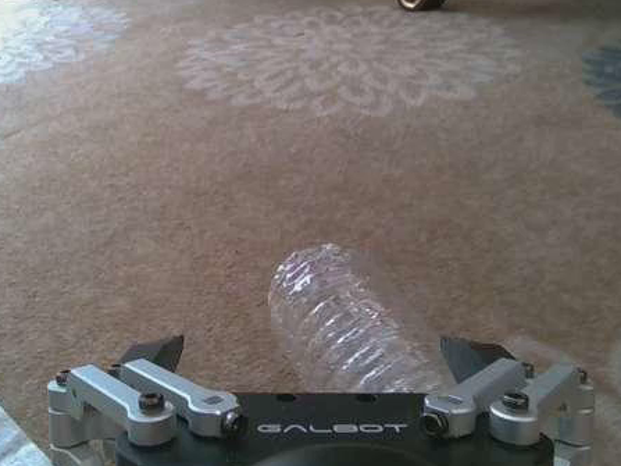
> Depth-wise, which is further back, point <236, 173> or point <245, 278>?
Point <236, 173> is deeper.
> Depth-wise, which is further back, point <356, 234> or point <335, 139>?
Point <335, 139> is deeper.
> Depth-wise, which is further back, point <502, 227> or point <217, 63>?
Point <217, 63> is deeper.
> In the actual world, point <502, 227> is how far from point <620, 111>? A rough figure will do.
approx 0.24 metres
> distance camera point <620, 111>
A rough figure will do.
0.53 metres, roughly.
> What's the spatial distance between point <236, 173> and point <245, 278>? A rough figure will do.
~0.14 metres
